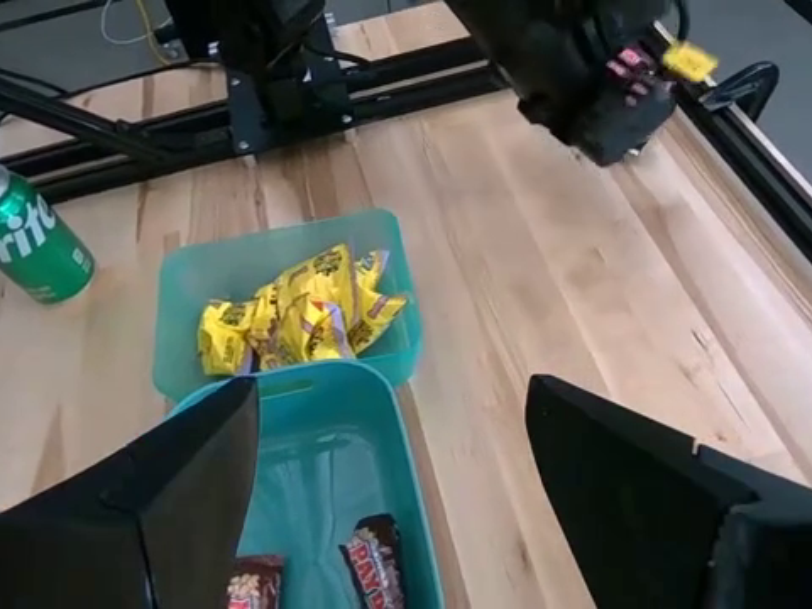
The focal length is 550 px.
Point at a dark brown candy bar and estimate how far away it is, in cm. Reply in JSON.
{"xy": [369, 552], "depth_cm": 33.9}
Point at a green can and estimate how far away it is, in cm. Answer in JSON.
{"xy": [2, 217], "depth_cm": 41.6}
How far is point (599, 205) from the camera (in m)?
0.473
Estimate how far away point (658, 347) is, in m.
0.398
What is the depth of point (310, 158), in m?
0.557
